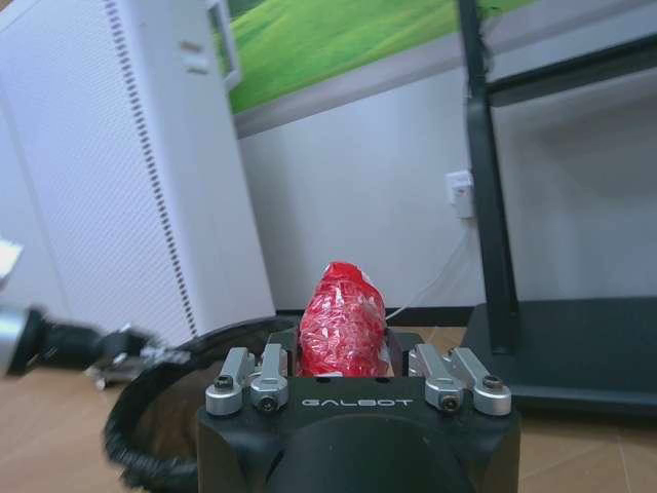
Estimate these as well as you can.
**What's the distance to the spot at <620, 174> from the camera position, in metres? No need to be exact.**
Approx. 0.67 m

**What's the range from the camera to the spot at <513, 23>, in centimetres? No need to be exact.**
Approx. 69 cm

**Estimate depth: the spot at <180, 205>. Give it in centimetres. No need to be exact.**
Approx. 74 cm

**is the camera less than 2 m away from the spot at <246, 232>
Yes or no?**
Yes

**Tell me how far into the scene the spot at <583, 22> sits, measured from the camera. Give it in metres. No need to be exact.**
Approx. 0.64 m

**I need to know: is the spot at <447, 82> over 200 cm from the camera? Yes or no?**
No

